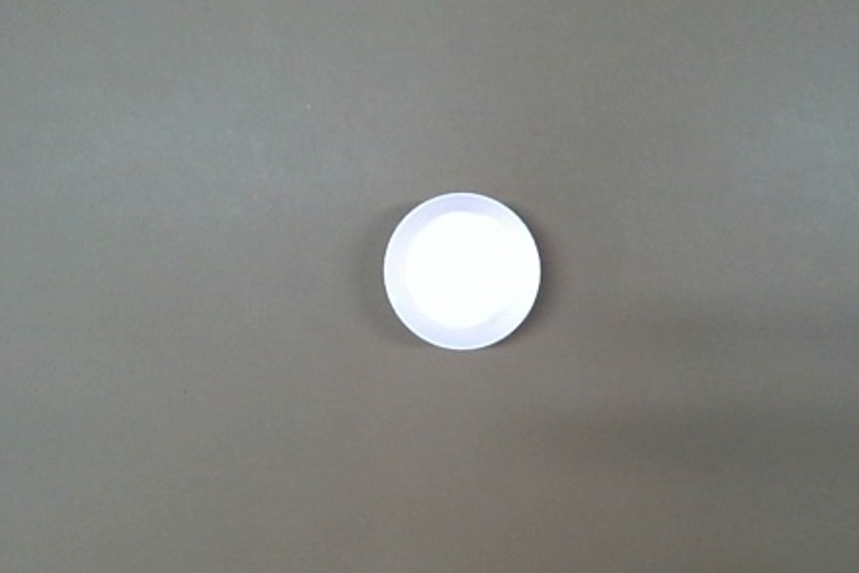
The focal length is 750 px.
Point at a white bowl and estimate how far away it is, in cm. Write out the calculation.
Location: (462, 272)
Opposite edges: (383, 272), (541, 272)
Size in pixels = 541 - 383 = 158 px
Physical size: about 12.5 cm
Distance from the camera = focal length * physical size / size in pixels = 750 * 12.5 / 158 = 59.3 cm
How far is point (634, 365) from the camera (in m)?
0.623
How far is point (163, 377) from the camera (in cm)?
62.2
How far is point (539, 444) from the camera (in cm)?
63.3
